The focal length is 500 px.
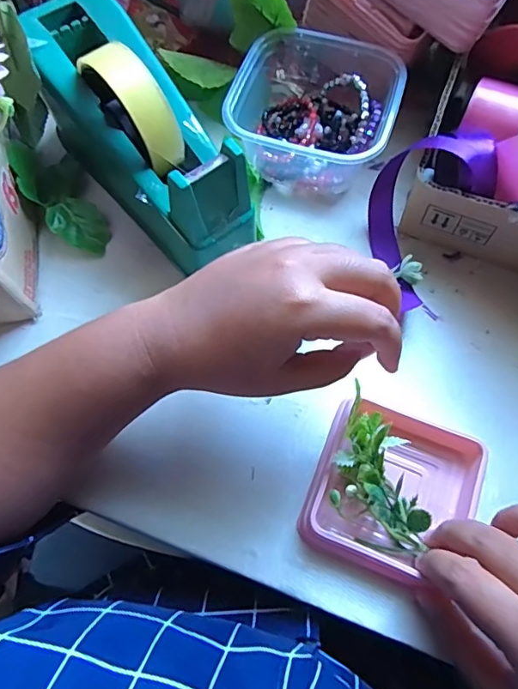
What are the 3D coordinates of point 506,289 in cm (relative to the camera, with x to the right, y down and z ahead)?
(17.7, -4.0, 35.7)

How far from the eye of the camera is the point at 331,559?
29.7 centimetres

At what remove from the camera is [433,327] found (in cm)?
34.7

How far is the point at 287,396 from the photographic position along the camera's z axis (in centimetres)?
33.3

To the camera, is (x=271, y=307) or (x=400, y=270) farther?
(x=400, y=270)

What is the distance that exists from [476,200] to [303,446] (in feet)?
0.63

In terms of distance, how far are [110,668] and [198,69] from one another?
39.8cm

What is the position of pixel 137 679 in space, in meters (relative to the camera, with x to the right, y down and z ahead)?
(-0.052, 0.143, 0.226)

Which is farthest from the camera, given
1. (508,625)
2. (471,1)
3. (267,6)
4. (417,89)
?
(417,89)

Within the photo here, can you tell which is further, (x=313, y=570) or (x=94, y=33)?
(x=94, y=33)

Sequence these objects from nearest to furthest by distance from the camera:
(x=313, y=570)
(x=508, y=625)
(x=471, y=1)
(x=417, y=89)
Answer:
(x=508, y=625)
(x=313, y=570)
(x=471, y=1)
(x=417, y=89)

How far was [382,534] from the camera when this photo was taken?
0.30 m

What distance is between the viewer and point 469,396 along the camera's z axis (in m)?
0.33

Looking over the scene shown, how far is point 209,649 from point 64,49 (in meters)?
0.38

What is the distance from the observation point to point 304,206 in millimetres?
393

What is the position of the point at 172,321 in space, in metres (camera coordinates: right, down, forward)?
(-0.043, -0.012, 0.249)

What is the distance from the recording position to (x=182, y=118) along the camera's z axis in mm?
331

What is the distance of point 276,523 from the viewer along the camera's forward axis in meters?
0.30

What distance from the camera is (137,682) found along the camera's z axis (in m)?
0.23

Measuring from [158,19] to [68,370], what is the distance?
389 mm

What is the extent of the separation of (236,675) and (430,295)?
0.844 feet

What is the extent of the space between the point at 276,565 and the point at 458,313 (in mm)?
205

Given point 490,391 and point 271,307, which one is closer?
point 271,307
